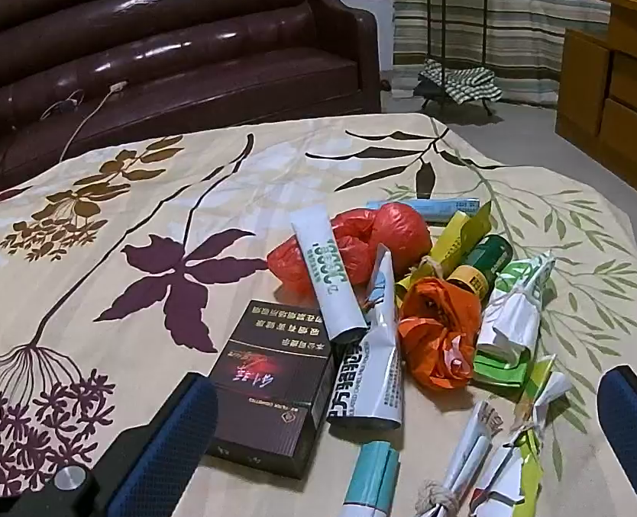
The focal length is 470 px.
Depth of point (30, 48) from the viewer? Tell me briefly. The camera is 5.5ft from point (30, 48).
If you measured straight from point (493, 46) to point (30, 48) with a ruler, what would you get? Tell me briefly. I'd say 7.2ft.
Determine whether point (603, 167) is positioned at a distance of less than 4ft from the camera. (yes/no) No.
